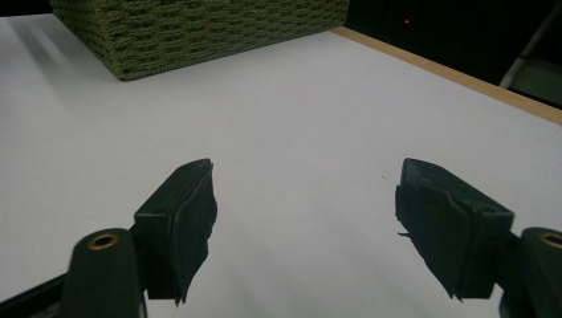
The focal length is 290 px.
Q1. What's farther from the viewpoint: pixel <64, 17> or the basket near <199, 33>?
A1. pixel <64, 17>

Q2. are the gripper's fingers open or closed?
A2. the fingers are open, with a gap between them.

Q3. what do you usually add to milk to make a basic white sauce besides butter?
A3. flour

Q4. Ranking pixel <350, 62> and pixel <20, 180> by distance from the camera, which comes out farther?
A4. pixel <350, 62>

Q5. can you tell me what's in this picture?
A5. a robot gripper with two dark, worn fingers is over a white surface, with part of a green woven basket at the back.

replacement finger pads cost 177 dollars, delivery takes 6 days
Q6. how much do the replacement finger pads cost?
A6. they cost 177 dollars.

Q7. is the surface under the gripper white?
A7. yes, the surface is white.

